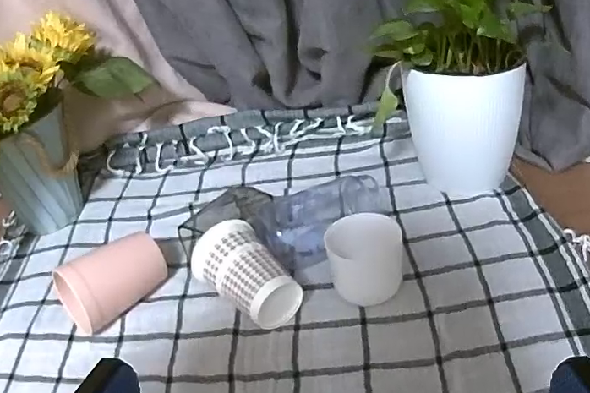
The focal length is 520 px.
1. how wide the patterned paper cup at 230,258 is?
Roughly 5.6 cm.
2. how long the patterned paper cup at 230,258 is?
Roughly 10.8 cm.
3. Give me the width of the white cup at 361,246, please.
Roughly 6.2 cm.
